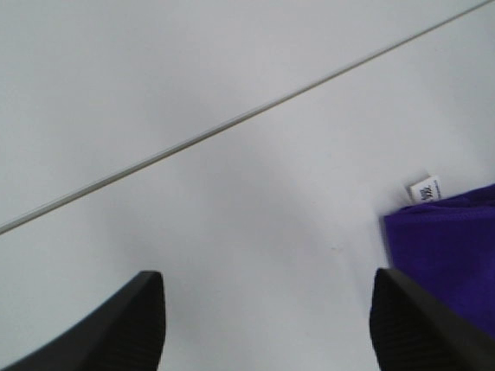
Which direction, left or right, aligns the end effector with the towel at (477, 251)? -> Right for the towel at (477, 251).
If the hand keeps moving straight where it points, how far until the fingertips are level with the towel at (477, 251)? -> Looks like 19.1 centimetres.
